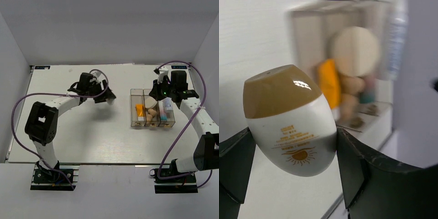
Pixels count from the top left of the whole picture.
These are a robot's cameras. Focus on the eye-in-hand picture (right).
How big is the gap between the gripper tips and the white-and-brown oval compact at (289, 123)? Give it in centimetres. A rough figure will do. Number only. 3
